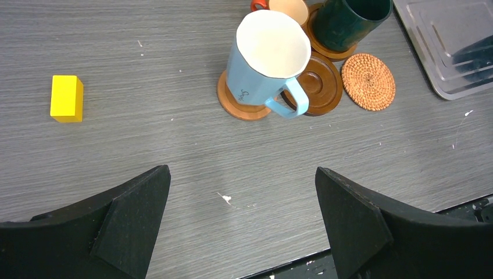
- Where does the dark green cup sit laterally compared with the fingertips?
- Right 14.8 centimeters.
- Along the direction of approach, how far does the white-blue mug lie ahead of the tips?
- 15.8 centimeters.
- How far forward must the end effector still travel before its fingertips draw even with the dark green cup?
- 27.3 centimeters.
- Distance from the jaw tips to the small yellow block along the approach axis?
- 15.2 centimeters.
- Looking down from my wrist, is the white-blue mug off to my left?
- Nope.
